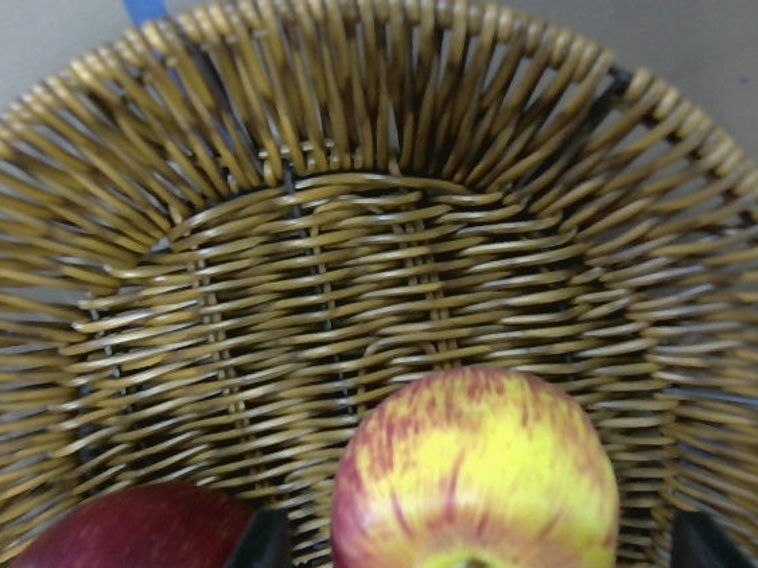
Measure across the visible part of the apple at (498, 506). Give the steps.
Physical size ~ 5.9 cm
Edge pixels: (331, 506), (618, 506)
Size in pixels = 618 - 331 = 287 px
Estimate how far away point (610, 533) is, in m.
0.12
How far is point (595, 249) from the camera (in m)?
0.17
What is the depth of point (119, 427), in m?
0.18
